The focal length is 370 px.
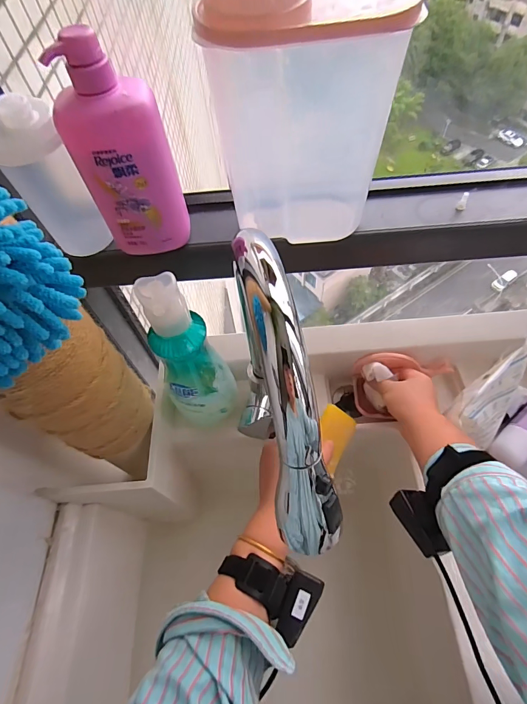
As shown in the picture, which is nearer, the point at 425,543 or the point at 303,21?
the point at 303,21

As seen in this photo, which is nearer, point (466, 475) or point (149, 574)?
point (466, 475)

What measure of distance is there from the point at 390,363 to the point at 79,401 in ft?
1.416

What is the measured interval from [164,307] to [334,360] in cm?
35.7

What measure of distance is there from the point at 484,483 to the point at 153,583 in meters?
0.549

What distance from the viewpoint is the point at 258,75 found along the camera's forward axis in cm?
29.8

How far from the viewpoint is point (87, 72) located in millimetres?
304

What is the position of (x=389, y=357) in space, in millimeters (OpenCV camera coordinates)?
(193, 9, 569)

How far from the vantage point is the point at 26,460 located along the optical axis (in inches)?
18.56

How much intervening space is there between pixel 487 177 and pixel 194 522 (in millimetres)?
717

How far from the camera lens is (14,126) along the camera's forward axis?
0.331 meters

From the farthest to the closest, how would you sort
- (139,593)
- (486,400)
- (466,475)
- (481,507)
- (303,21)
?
(139,593) > (486,400) > (466,475) > (481,507) > (303,21)

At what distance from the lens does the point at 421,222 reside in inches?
17.82

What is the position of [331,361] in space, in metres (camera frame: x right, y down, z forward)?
(0.115, 0.016, 0.632)

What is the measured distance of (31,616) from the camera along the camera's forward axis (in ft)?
1.484

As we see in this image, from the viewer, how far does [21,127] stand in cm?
33.3

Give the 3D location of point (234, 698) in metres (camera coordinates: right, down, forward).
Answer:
(-0.024, 0.293, 0.314)

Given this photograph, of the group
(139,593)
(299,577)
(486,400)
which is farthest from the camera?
(139,593)

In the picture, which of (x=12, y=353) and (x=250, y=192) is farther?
(x=250, y=192)

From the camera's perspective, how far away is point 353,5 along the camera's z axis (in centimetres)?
26.5

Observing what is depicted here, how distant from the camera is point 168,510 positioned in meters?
0.654

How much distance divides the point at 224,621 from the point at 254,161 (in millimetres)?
437

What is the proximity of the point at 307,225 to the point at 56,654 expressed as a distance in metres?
0.585
